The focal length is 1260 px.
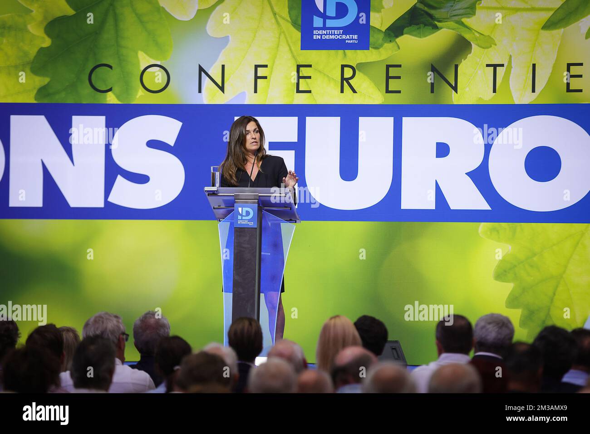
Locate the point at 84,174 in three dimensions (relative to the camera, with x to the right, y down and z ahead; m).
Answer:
(-2.00, -0.41, 12.00)

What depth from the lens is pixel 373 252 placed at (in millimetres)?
11750

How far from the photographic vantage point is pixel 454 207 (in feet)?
38.4

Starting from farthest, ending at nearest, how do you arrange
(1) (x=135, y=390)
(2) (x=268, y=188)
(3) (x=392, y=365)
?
(2) (x=268, y=188) > (1) (x=135, y=390) > (3) (x=392, y=365)

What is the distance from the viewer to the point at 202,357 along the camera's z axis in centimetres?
525

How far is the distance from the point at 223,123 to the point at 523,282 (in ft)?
10.4

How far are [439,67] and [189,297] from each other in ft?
10.4

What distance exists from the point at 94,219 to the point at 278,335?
4.23m

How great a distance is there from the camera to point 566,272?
11.4 m

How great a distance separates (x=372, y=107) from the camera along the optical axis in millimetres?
11859

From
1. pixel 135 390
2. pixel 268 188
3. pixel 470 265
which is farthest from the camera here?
pixel 470 265

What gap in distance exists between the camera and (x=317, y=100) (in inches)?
469

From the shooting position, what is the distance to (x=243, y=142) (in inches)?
344

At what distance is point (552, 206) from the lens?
1155cm

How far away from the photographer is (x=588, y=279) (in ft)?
37.2

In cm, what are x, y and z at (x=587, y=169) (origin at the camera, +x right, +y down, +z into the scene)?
(266, -43, 1149)

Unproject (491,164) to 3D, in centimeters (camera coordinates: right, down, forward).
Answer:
(182, -49, 1169)

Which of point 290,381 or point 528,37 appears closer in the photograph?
point 290,381

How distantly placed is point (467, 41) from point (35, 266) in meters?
4.58

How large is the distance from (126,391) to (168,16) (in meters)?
6.46

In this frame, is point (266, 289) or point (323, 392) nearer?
point (323, 392)

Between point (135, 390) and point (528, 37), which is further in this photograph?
point (528, 37)

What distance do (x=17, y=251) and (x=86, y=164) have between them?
1051 millimetres
